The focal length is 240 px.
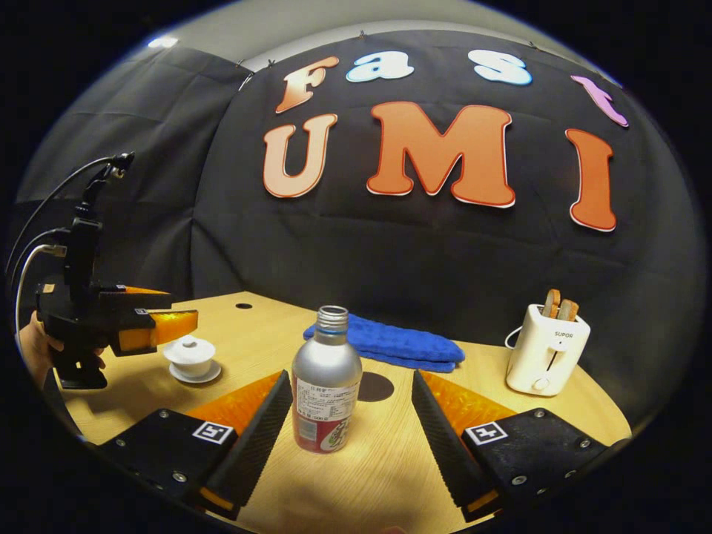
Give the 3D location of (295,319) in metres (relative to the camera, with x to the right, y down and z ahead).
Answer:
(-0.165, 0.162, 0.620)

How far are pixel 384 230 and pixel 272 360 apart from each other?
1.394ft

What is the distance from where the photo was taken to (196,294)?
33.75 inches

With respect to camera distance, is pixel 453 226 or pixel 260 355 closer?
pixel 260 355

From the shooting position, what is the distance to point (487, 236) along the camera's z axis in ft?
1.58

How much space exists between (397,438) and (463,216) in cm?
50.7

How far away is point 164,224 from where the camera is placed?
72.0cm

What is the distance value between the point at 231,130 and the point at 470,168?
98.5 centimetres

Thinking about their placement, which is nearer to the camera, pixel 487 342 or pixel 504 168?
pixel 504 168

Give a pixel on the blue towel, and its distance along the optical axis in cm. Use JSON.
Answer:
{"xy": [386, 343], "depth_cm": 48.2}

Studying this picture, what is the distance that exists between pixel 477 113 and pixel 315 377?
69.9 cm

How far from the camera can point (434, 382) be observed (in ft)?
0.41

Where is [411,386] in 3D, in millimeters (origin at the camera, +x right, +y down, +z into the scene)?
(98, 236, 362)

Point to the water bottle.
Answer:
(326, 380)

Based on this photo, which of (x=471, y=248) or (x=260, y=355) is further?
(x=471, y=248)

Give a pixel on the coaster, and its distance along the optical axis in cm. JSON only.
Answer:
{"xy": [376, 386], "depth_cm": 35.7}

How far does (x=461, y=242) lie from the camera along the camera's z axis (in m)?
0.51

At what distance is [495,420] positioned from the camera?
0.223 ft

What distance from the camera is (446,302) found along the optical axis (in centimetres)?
55.4

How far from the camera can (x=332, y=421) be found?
17.0 centimetres
